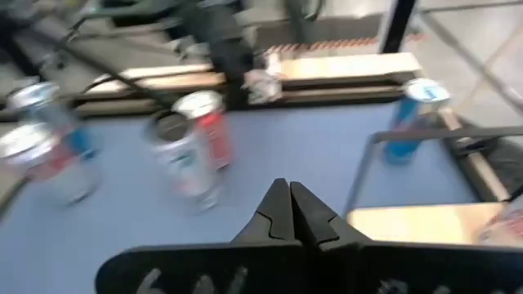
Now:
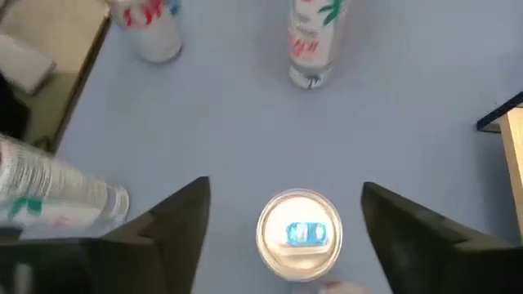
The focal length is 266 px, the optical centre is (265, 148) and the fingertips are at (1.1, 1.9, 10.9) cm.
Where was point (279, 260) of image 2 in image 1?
out of view
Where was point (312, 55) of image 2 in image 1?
[187, 189]
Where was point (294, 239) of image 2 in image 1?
out of view
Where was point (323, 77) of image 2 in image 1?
[212, 199]
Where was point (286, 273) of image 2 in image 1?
out of view
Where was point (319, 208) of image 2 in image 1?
out of view
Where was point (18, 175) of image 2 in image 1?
out of view
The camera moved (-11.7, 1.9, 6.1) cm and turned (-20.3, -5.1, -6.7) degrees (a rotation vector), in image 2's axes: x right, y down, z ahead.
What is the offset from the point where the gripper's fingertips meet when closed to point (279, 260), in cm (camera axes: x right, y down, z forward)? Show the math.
In image 1: out of view, so can't triangulate
Estimated depth ≈ 14.9 cm
Right of the camera = (x - centre x) × depth / focal length = (279 - 265) × 14.9 / 266 = 0.8 cm
Down from the camera = (y - centre y) × depth / focal length = (260 - 148) × 14.9 / 266 = 6.3 cm
From the fingertips = (right, down, depth) - fingertips = (0.8, 6.3, 14.9) - (1.1, 1.9, 10.9) = (-0.3, 4.4, 4.0) cm
Would closing now pinch that exact spot? no
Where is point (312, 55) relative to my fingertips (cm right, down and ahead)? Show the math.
In image 1: (187, 189)
Lens distortion: small
Without the rotation = (187, 189) rotated by (20.3, 5.1, 6.7) degrees = (213, 86)
Disparity in x = 213 - 312 = -99 px
Pixels from centre = 213 - 265 = -52 px
Depth = (focal length × move right - pixels from centre × move ahead) / disparity = (266 × (-11.7) - (-52) × 6.1) / (-99) = (-3112.2 - (-317.2)) / (-99) = -2795 / (-99) = 28.2 cm
Right of the camera = (x - centre x) × depth / focal length = (312 - 265) × 28.2 / 266 = 5.0 cm
Down from the camera = (y - centre y) × depth / focal length = (55 - 148) × 28.2 / 266 = -9.9 cm
From the fingertips = (right, down, depth) - fingertips = (5.0, -9.9, 28.2) - (1.1, 1.9, 10.9) = (3.9, -11.8, 17.3) cm
Would closing now pinch that exact spot? no
